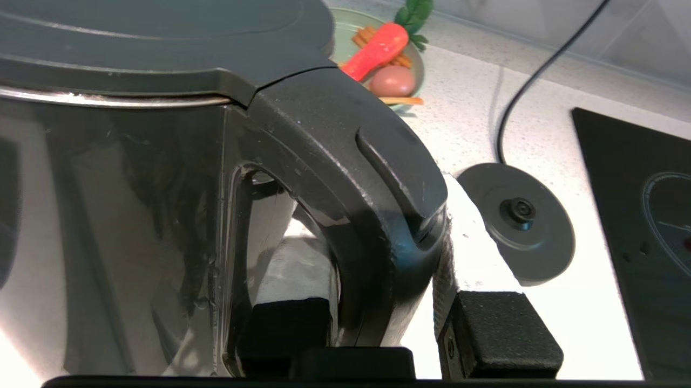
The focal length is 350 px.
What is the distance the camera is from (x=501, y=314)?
0.079 metres

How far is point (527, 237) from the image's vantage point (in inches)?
15.28

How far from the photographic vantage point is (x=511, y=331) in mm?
76

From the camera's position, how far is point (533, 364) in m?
0.070
